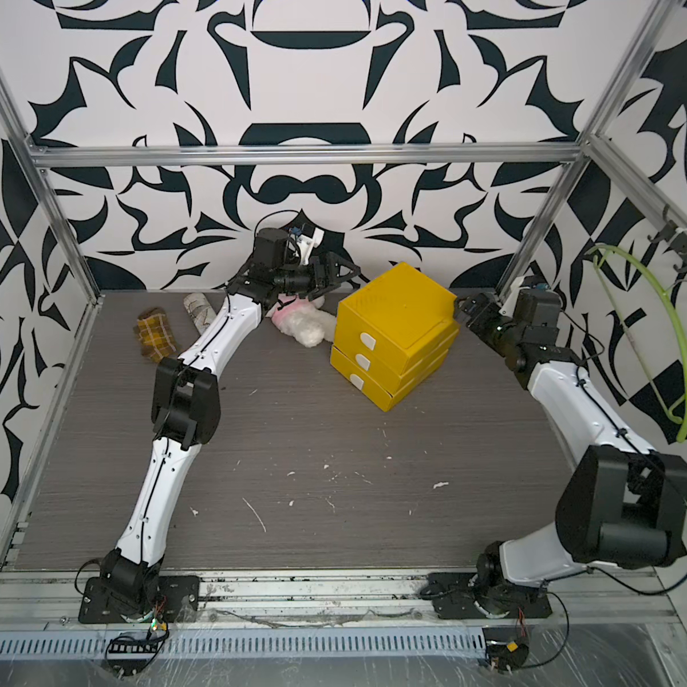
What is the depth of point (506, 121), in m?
0.918
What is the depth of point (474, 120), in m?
0.908
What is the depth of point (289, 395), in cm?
102.6
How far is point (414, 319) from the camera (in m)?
0.877
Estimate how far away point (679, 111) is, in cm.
73.2
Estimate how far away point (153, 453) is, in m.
0.667
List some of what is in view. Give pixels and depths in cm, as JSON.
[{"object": "green cable loop", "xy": [686, 419], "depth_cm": 67.5}]
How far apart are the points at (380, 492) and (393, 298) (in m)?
0.399
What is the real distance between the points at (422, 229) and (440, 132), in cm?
25.9
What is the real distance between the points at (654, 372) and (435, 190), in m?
0.574
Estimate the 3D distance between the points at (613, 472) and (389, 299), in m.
0.531
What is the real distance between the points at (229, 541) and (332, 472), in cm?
24.5
